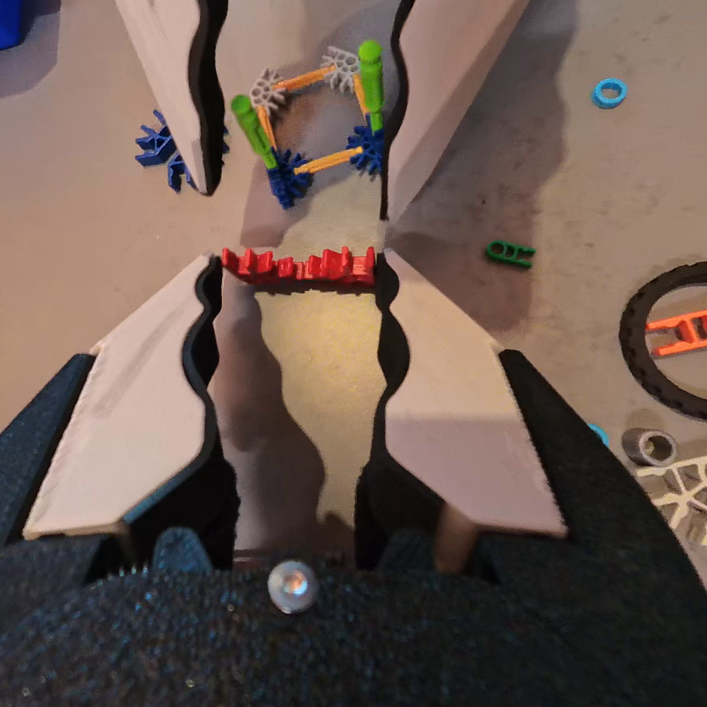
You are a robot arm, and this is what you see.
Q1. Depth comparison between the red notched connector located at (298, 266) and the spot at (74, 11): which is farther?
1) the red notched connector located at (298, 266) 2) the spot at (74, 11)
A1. 2) the spot at (74, 11)

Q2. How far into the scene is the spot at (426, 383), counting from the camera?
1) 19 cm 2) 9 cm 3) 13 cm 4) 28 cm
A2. 2) 9 cm

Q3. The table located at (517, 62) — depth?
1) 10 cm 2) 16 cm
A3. 2) 16 cm

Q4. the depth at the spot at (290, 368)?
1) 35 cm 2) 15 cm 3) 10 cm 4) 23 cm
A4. 2) 15 cm

